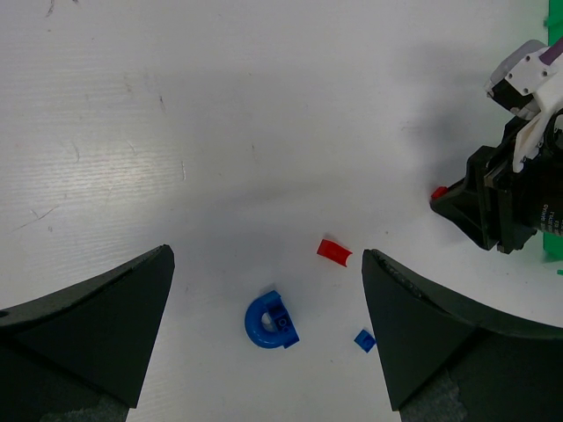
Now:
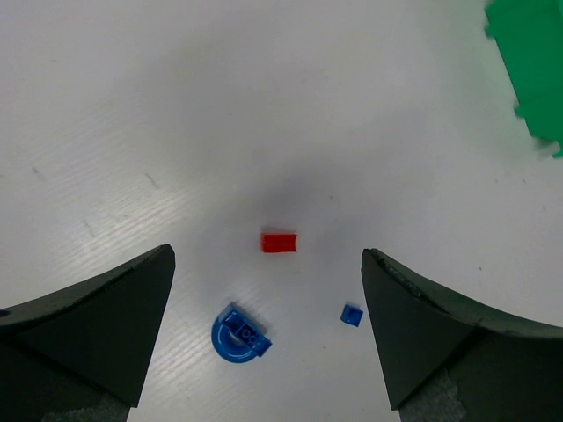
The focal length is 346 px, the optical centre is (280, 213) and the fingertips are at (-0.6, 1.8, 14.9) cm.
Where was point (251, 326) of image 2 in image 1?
[289, 316]
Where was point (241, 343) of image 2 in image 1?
[273, 329]
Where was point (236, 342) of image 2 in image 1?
[267, 327]
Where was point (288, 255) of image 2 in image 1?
[338, 267]
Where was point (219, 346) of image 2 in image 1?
[250, 327]
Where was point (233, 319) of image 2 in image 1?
[277, 304]
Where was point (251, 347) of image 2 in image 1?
[280, 336]
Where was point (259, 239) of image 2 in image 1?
[317, 243]
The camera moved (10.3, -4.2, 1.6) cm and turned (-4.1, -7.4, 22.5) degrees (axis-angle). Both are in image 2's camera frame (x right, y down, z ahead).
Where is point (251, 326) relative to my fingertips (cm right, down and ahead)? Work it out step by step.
Same point in image 1: (289, 316)
Lens distortion: small
Corrected for the turn = (289, 316) rotated by (4.1, 7.4, -22.5) degrees = (367, 272)
Disparity in x = 367 − 251 = 116 px
Pixels from centre = 367 − 280 = 87 px
Depth = (focal length × move right − pixels from centre × move ahead) ÷ disparity = (346 × 10.3 − 87 × 1.6) ÷ 116 = (3563.8 − 139.2) ÷ 116 = 3424.6 ÷ 116 = 29.5 cm
Right of the camera = (x − centre x) × depth ÷ focal length = (251 − 280) × 29.5 ÷ 346 = -2.5 cm
Down from the camera = (y − centre y) × depth ÷ focal length = (326 − 213) × 29.5 ÷ 346 = 9.6 cm
Offset = (right, down, depth) − fingertips = (-2.5, 9.6, 29.5) − (-0.6, 1.8, 14.9) = (-1.9, 7.8, 14.6) cm
Between the fingers? no
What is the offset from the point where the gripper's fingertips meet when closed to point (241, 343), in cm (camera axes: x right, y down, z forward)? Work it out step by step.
Same point in image 1: (273, 329)
Lens distortion: small
Corrected for the turn = (273, 329) rotated by (4.1, 7.4, -22.5) degrees = (356, 289)
Disparity in x = 356 − 241 = 115 px
Pixels from centre = 356 − 280 = 76 px
Depth = (focal length × move right − pixels from centre × move ahead) ÷ disparity = (346 × 10.3 − 76 × 1.6) ÷ 115 = (3563.8 − 121.6) ÷ 115 = 3442.2 ÷ 115 = 29.9 cm
Right of the camera = (x − centre x) × depth ÷ focal length = (241 − 280) × 29.9 ÷ 346 = -3.4 cm
Down from the camera = (y − centre y) × depth ÷ focal length = (343 − 213) × 29.9 ÷ 346 = 11.2 cm
Offset = (right, down, depth) − fingertips = (-3.4, 11.2, 29.9) − (-0.6, 1.8, 14.9) = (-2.8, 9.4, 15.0) cm
Between the fingers? no
